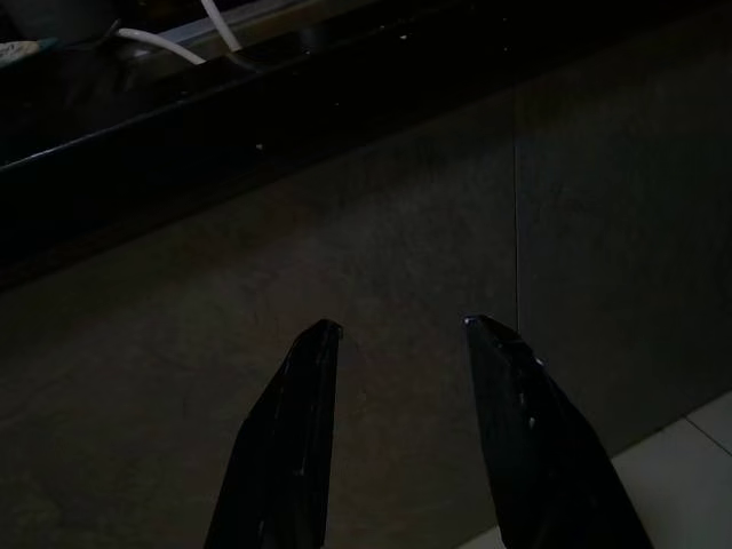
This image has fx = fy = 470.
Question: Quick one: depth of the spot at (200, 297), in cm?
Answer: 29.4 centimetres

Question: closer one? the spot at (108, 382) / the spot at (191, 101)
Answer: The spot at (191, 101)

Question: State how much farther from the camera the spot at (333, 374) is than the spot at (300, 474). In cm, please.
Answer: 2.8 centimetres

